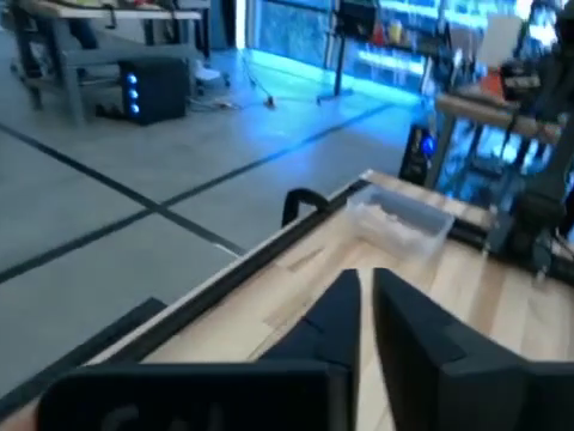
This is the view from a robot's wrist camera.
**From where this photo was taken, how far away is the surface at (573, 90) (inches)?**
15.9 inches

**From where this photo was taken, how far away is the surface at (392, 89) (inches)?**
189.1 inches

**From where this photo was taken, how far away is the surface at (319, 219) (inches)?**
30.7 inches

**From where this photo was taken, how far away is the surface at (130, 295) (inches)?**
69.6 inches

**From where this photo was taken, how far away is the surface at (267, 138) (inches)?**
137.4 inches

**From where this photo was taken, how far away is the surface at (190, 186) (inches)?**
104.4 inches

